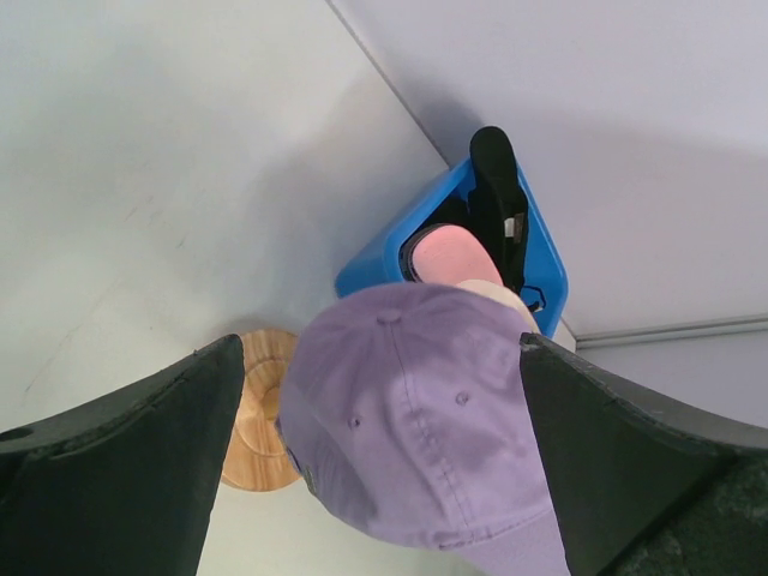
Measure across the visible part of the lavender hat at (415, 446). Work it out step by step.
True span ≈ 14.9 cm
Endpoints: (389, 284), (431, 547)
Span in the image = √((431 - 389)² + (547 - 284)²) = 266 px
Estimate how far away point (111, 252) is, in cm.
38.8
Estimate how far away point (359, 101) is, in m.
0.672
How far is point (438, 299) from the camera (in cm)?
27.5
